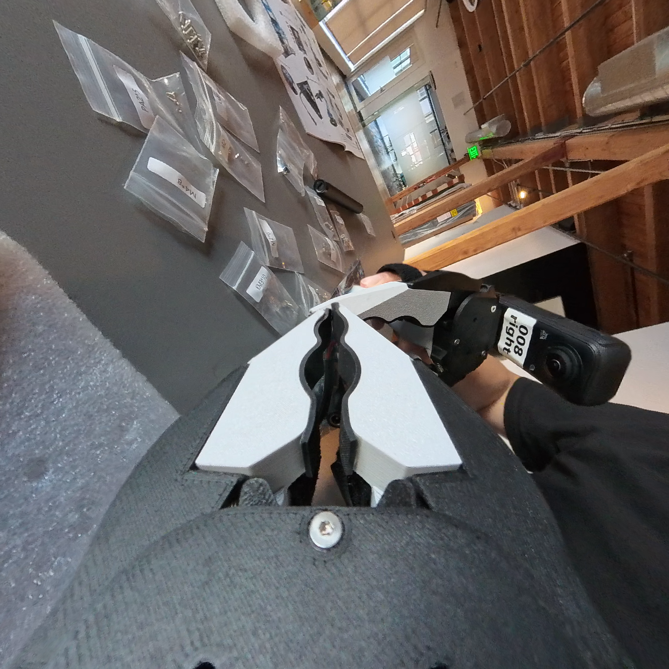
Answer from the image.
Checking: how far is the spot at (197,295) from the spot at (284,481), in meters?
About 0.104 meters.
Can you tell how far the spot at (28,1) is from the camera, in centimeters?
About 11.3 centimeters.
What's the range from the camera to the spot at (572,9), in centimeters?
About 315.5 centimeters.
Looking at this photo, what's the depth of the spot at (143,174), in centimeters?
About 13.1 centimeters.
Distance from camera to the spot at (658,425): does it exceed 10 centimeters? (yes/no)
Yes.
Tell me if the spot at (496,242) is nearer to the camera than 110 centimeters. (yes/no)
No.
